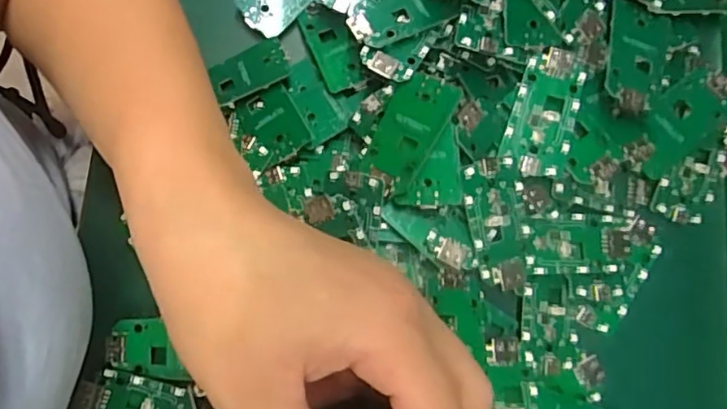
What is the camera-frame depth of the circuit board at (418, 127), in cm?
29.2
